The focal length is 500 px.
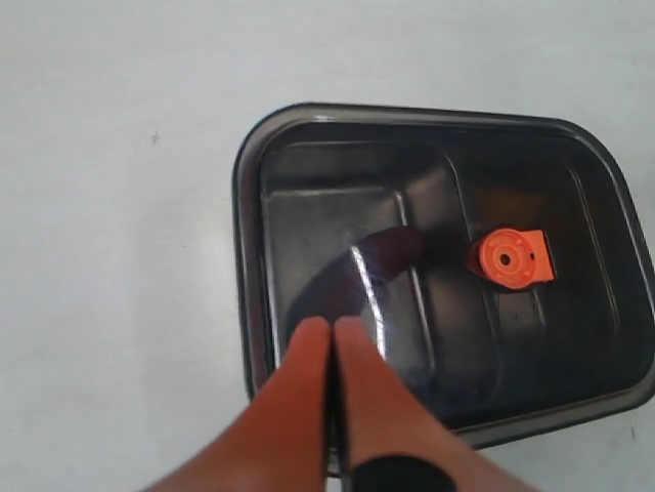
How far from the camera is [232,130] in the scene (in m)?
0.295

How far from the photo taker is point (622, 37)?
45.2 centimetres

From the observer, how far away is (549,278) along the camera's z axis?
0.261 meters

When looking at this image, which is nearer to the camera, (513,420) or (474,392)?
(513,420)

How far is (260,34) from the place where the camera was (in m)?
0.320

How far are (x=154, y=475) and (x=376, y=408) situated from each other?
0.650ft

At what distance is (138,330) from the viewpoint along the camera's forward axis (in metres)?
0.248

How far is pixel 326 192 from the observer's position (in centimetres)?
30.1

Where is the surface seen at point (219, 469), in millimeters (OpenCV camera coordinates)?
(-13, 30, 62)

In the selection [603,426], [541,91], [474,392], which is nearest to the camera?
[474,392]

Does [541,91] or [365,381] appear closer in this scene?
[365,381]

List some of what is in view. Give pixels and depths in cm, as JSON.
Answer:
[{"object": "lid", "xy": [338, 226], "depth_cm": 29.9}]

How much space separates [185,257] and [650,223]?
35.5 centimetres

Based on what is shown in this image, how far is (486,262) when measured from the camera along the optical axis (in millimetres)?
259

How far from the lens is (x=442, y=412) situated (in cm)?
23.0

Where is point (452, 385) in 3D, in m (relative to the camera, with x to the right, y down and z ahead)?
(0.069, 0.089, 0.277)

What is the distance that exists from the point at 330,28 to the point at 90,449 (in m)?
0.280

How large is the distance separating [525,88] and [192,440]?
0.335 m
